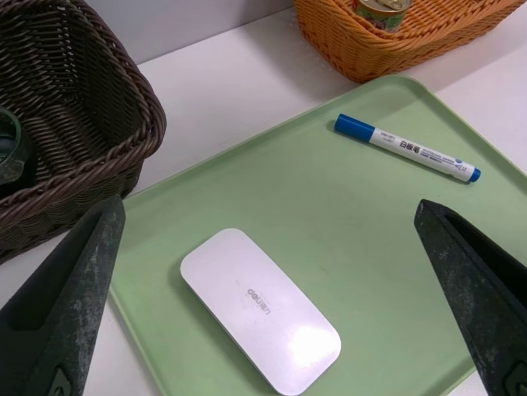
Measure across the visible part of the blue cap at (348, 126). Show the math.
Real size ≈ 3.8 cm
Endpoints: (335, 121), (371, 136)
Size in pixels = √((371 - 335)² + (136 - 121)²) = 39 px
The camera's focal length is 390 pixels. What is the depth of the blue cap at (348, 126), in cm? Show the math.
Depth = focal length · real size / size in pixels = 390 · 3.8 / 39 = 38.0 cm
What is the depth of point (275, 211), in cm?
35.6
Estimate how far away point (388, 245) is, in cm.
34.2
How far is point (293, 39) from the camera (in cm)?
47.3
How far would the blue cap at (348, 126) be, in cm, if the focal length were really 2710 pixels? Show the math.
Depth = focal length · real size / size in pixels = 2710 · 3.8 / 39 = 264.1 cm
